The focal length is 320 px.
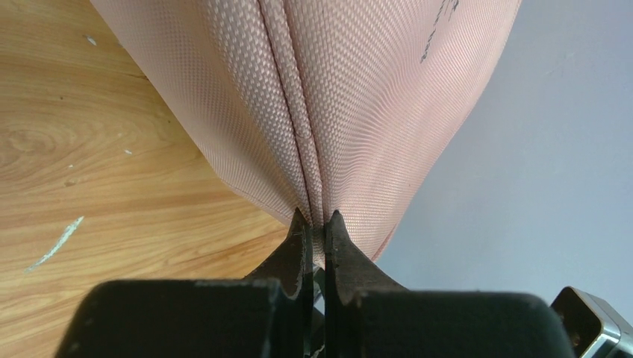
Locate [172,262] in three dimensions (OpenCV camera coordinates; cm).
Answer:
(-10.7, 5.7, 22.9)

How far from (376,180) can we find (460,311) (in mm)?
126

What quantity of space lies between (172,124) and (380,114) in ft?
0.373

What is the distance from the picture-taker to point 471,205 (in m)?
0.585

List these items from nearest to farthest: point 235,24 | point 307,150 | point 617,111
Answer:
point 235,24, point 307,150, point 617,111

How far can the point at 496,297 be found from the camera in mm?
34

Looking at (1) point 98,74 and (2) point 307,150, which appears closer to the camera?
(2) point 307,150

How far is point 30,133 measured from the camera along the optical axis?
0.127 m

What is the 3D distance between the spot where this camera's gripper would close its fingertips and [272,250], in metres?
0.206

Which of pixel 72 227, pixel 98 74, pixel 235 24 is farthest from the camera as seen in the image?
pixel 72 227

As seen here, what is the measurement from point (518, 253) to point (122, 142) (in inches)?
23.98

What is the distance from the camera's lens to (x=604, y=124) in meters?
0.481

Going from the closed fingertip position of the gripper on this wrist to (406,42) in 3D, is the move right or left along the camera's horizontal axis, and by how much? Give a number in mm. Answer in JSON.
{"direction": "right", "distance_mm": 32}

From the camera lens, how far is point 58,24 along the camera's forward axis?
117 mm

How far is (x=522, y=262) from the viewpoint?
0.553 meters

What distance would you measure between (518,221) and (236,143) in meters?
0.570

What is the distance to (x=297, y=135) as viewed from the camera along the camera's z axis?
103 mm

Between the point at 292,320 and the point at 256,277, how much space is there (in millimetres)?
34

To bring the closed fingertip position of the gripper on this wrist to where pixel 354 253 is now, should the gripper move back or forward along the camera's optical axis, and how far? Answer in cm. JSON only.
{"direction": "back", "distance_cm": 5.3}

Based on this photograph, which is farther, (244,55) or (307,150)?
(307,150)

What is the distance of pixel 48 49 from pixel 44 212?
0.073 meters

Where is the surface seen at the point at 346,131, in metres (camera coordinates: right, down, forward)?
(0.009, -0.018, 0.115)

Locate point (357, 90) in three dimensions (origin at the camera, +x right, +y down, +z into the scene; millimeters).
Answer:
(12, -31, 109)

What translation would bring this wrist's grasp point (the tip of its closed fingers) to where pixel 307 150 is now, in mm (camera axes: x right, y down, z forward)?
(-3, -28, -42)

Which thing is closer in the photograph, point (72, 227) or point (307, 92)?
point (307, 92)

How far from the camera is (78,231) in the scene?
163mm

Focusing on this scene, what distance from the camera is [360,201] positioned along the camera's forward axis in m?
0.155
